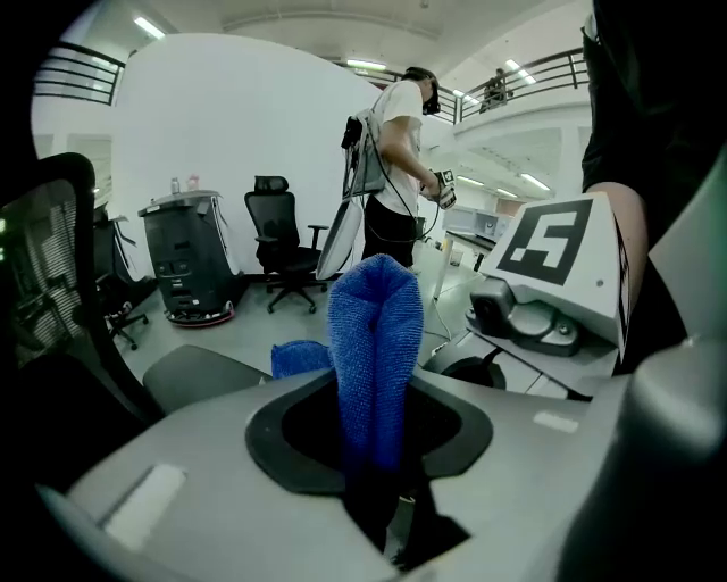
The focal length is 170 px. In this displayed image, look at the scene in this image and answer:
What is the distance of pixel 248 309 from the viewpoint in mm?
1405

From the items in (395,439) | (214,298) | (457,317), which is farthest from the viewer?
(457,317)

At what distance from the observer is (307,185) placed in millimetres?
1531

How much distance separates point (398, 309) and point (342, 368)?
4.5 centimetres

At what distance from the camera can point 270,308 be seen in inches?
55.36

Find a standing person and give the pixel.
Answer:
(392, 172)

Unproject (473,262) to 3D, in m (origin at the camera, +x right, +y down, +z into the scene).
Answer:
(2.347, -0.490, 3.354)

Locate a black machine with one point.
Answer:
(187,256)

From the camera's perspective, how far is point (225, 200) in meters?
1.326

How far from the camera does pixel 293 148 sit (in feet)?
4.325

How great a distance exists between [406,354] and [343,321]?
0.039m

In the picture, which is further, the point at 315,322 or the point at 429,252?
the point at 429,252

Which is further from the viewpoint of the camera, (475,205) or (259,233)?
(475,205)

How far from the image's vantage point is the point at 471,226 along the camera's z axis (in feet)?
4.918

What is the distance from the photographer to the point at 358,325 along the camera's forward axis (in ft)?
0.307

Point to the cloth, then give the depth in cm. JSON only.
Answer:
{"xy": [375, 342], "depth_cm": 9.4}

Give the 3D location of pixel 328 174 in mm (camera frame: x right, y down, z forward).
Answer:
(-369, -1111, 1533)

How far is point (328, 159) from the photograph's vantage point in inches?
57.56

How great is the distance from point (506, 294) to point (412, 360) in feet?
0.229

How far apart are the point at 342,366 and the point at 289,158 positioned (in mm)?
1935
